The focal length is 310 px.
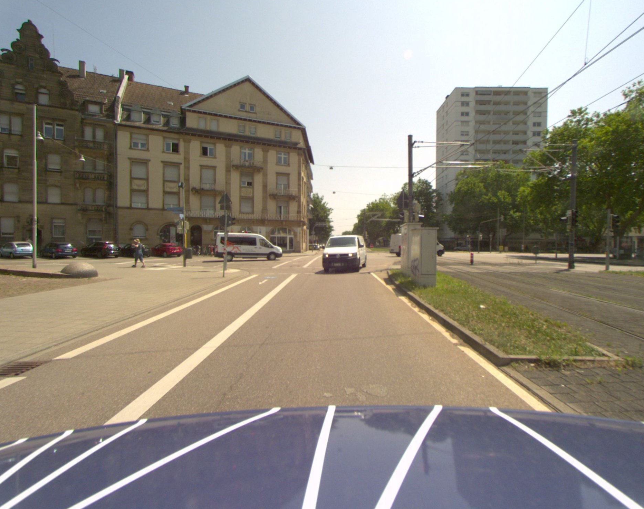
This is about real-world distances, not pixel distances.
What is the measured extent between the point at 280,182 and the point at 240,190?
580cm

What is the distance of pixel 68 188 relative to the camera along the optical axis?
118ft

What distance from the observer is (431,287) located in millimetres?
9245

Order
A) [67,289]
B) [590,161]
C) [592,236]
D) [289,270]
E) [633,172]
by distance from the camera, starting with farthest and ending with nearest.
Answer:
[592,236] → [590,161] → [633,172] → [289,270] → [67,289]

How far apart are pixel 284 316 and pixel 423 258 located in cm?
447

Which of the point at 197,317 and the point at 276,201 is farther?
the point at 276,201

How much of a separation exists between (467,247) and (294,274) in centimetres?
6270

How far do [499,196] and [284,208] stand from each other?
48.0 metres

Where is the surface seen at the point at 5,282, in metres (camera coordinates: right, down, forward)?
(-11.47, 1.02, 11.84)

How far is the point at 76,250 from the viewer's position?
31681mm

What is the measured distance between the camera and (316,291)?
35.8 feet

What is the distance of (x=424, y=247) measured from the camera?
9224 mm

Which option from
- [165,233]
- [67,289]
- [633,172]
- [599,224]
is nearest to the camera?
[67,289]

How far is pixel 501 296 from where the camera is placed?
28.8ft

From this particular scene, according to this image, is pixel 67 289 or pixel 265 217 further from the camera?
pixel 265 217

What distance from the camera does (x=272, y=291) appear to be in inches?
447

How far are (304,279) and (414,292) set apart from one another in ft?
21.6

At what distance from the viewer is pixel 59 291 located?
434 inches

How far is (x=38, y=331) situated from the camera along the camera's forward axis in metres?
6.39

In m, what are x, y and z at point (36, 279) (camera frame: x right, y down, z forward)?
(-11.08, 0.95, 12.64)

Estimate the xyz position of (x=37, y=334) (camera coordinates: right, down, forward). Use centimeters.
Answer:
(-545, 153, 626)

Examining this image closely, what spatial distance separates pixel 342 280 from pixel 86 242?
36.4 meters

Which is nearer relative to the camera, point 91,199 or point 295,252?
point 91,199
